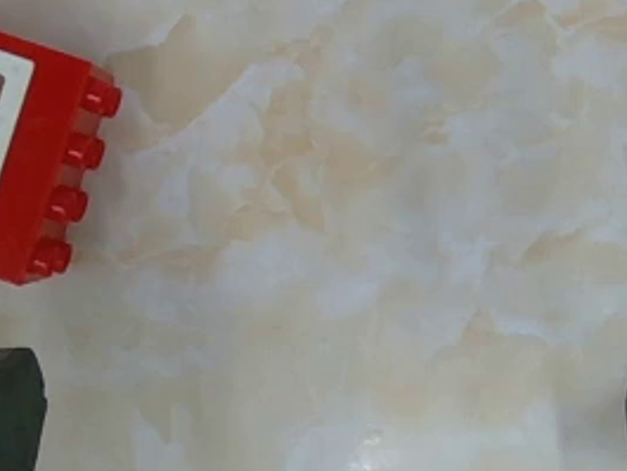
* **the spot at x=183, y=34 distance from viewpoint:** 306 millimeters.
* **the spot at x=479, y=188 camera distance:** 306 millimeters.
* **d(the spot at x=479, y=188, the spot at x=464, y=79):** 33 millimeters.
